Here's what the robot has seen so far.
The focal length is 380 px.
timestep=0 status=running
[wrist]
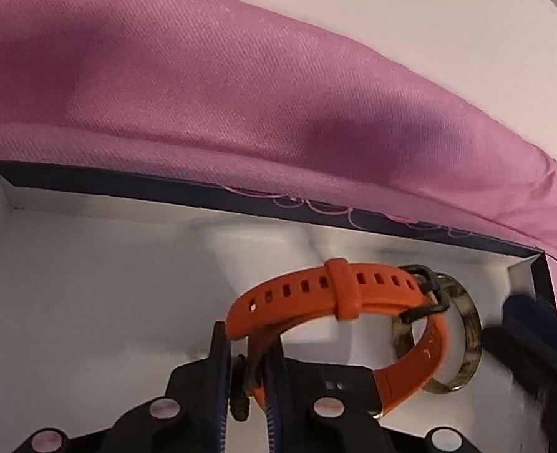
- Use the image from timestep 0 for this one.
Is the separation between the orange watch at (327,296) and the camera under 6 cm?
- Nope.
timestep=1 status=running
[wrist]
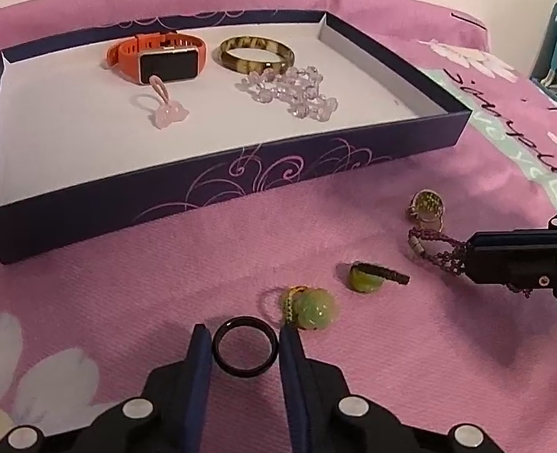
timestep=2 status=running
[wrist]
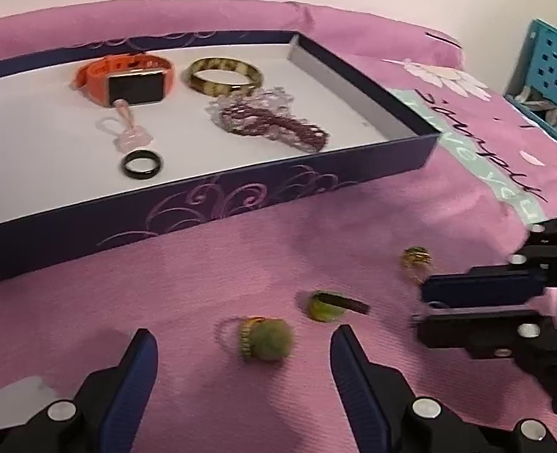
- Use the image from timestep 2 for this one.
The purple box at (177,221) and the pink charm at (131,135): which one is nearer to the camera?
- The purple box.
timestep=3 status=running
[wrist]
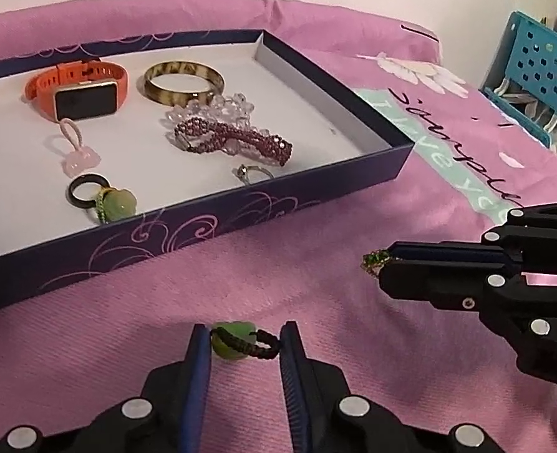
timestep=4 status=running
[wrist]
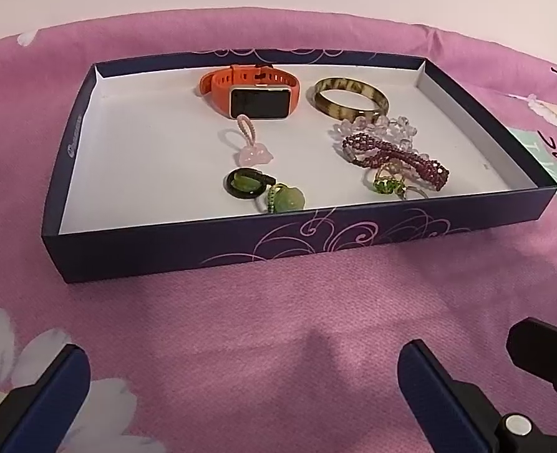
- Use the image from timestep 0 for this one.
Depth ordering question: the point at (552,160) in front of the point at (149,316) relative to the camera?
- Nope.
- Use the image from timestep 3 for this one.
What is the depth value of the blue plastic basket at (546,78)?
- 67.1 cm.
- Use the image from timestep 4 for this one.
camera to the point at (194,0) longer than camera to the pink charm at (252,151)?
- Yep.
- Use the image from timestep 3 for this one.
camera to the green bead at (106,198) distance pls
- 16.8 cm.
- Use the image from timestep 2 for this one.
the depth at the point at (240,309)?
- 15.5 cm.
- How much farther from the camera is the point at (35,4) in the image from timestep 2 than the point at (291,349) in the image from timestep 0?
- 12.3 cm.
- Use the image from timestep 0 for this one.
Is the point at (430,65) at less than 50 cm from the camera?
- Yep.
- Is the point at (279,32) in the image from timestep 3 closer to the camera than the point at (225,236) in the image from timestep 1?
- Nope.
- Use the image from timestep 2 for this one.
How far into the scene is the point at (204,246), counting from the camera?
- 17.4 cm.
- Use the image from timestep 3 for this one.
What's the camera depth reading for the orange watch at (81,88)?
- 20.3 cm.
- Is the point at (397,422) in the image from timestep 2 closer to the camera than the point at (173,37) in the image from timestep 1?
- Yep.
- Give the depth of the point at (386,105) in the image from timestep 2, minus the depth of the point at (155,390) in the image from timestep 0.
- 17.1 cm.
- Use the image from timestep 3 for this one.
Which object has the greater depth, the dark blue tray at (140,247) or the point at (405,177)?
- The point at (405,177).
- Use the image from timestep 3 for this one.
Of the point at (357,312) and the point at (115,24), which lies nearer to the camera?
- The point at (357,312).
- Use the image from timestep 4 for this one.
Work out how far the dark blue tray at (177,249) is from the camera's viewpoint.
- 15.8 cm.
